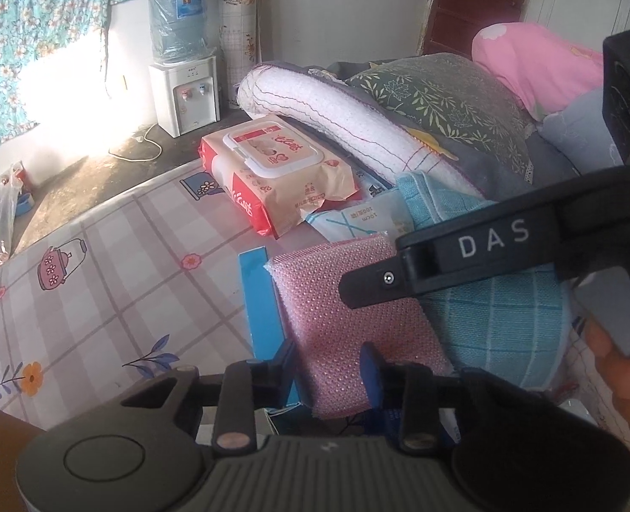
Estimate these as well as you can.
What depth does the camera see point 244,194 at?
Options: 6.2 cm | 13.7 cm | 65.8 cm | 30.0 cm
30.0 cm
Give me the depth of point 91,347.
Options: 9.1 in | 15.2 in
9.1 in
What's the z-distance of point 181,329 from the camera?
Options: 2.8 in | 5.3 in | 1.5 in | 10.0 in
10.0 in
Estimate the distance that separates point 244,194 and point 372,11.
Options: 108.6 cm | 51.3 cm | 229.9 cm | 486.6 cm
229.9 cm
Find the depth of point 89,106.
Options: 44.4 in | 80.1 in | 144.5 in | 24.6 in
44.4 in
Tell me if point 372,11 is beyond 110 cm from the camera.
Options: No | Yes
Yes
